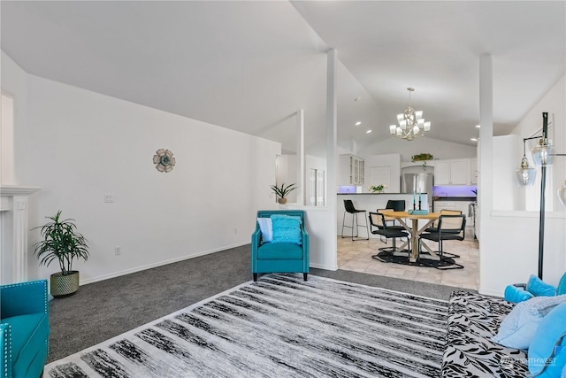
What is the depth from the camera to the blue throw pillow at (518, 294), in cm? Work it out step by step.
Opposite edges: (503, 295), (532, 295)
True span across the line of sight ≈ 20.3 cm
Span in the image = 532 - 503 = 29 px
Focal length ≈ 270 px
Depth = focal length * true span / span in the image = 270 * 20.3 / 29 = 189.0 cm
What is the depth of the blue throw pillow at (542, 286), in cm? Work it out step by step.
Opposite edges: (528, 280), (554, 295)
True span across the line of sight ≈ 21.3 cm
Span in the image = sqrt((554 - 528)^2 + (295 - 280)^2) = 30 px
Depth = focal length * true span / span in the image = 270 * 21.3 / 30 = 191.7 cm
